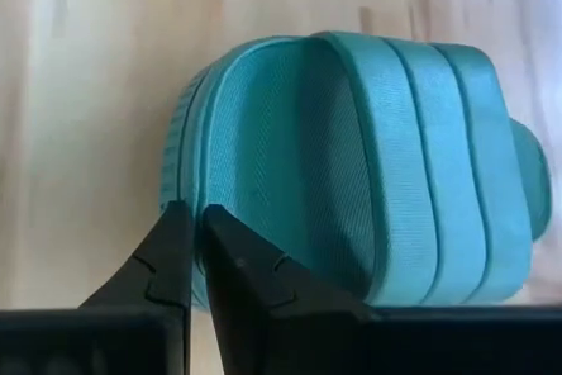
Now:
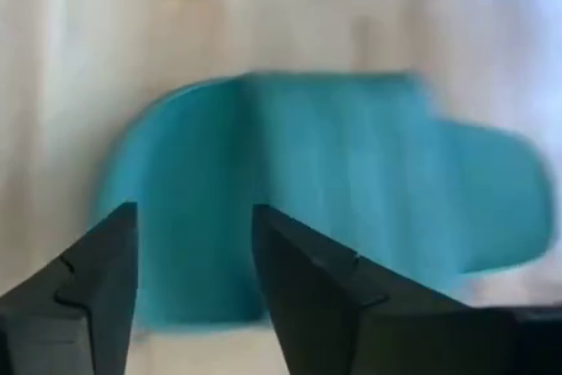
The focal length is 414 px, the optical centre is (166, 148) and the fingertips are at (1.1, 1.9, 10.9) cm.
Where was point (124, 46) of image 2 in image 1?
[115, 35]
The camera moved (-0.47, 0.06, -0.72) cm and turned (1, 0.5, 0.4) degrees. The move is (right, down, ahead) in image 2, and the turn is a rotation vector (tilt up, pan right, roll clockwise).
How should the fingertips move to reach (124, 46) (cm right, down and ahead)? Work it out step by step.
Match in image 1: (115, 35)
Lens distortion: small, but the shift is too small to rely on once the turn is undone
Depth ≈ 17.8 cm
Right of the camera = (x − centre x) × depth / focal length = (124 − 166) × 17.8 / 414 = -1.8 cm
Down from the camera = (y − centre y) × depth / focal length = (46 − 148) × 17.8 / 414 = -4.4 cm
From the fingertips = (right, down, depth) − fingertips = (-1.8, -4.4, 17.8) − (1.1, 1.9, 10.9) = (-2.9, -6.3, 6.9) cm
Would closing now pinch that exact spot? no
